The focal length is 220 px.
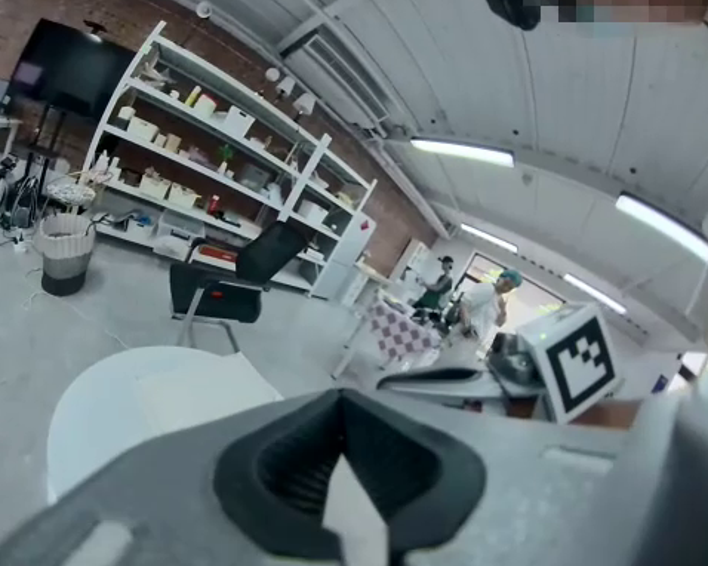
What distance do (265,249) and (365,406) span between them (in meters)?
1.452

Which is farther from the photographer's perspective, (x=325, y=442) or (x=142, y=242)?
(x=142, y=242)

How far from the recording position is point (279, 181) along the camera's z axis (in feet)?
8.994

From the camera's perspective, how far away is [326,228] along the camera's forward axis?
308.0 centimetres

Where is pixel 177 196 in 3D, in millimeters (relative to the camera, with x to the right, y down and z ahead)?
(-1697, -849, 1696)

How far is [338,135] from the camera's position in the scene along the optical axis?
299.9 centimetres

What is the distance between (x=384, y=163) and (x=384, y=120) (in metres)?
0.819

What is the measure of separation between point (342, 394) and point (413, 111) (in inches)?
135.44

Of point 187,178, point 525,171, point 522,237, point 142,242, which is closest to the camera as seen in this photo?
point 142,242

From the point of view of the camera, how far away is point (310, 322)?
2.765 m

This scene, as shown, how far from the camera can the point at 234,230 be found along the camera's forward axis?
7.371ft

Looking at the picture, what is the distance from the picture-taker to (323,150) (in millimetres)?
2447

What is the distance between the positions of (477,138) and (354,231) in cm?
217.5

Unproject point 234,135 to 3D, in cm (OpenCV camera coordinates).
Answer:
(-115.2, -147.3, 178.2)

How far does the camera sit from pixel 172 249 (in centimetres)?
167.4

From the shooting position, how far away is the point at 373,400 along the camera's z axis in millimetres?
95

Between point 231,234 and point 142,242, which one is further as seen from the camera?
point 231,234

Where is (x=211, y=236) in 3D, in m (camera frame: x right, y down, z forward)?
(-1.654, -0.548, 2.263)

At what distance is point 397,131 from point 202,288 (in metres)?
3.473

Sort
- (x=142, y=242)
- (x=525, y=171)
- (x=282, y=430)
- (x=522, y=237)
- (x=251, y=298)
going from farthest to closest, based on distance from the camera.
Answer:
(x=522, y=237), (x=525, y=171), (x=142, y=242), (x=251, y=298), (x=282, y=430)

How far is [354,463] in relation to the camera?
0.294ft

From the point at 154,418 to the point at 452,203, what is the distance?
5071 mm

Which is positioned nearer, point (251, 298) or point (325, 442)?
point (325, 442)
